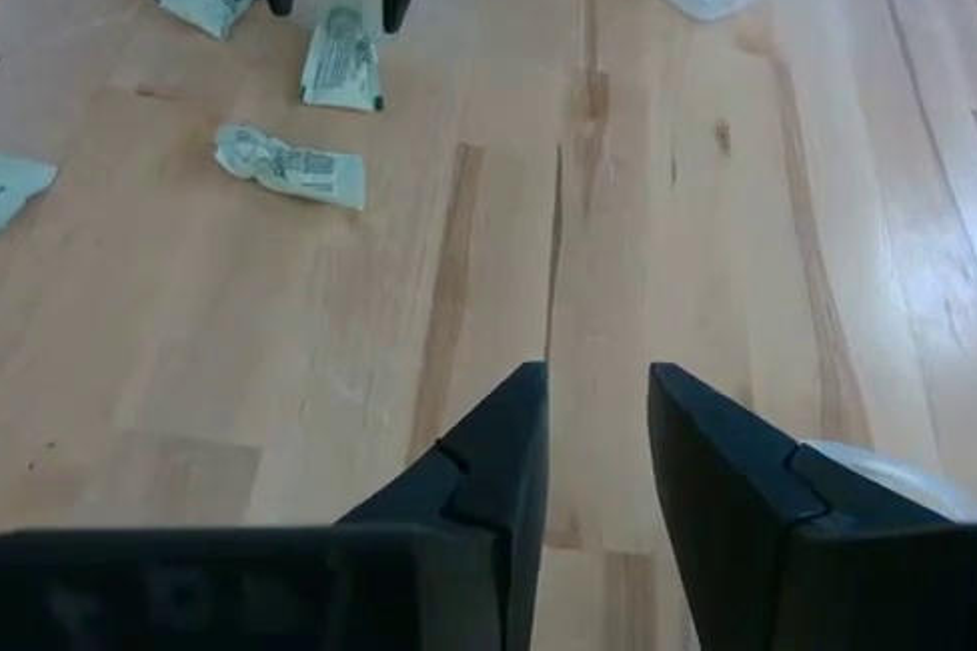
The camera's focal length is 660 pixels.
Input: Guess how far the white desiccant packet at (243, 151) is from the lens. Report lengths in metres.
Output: 0.232 metres.
